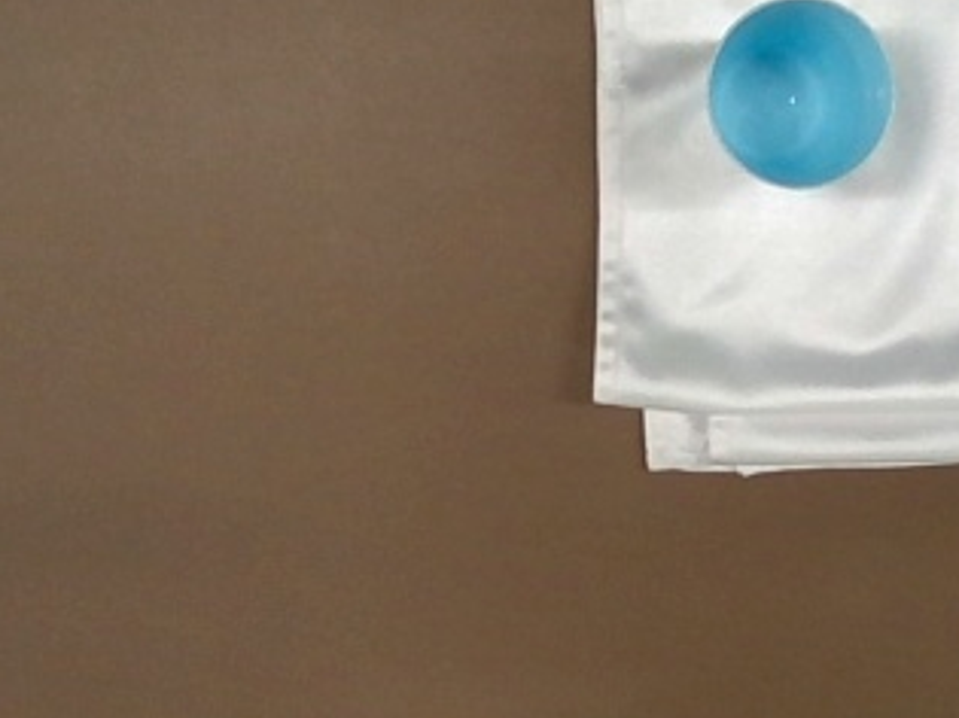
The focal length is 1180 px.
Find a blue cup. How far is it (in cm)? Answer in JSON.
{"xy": [802, 92], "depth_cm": 46.5}
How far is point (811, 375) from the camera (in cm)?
56.9
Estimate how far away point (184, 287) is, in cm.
58.3
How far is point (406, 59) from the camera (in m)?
0.560
